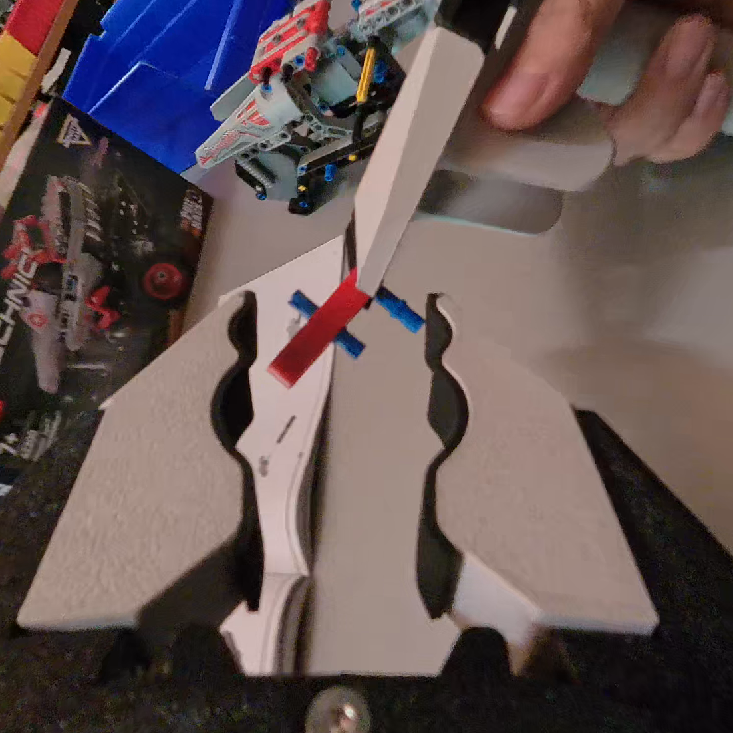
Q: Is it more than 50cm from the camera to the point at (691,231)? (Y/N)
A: N
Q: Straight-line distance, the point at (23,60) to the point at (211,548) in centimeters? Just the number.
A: 219.4
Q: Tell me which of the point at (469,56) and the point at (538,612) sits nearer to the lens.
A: point at (538,612)
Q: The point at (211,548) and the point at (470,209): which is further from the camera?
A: point at (470,209)
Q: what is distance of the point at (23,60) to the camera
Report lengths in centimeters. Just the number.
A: 166.7
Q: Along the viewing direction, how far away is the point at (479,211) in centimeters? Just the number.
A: 16.7
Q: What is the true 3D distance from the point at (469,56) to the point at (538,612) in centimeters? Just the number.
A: 12.0
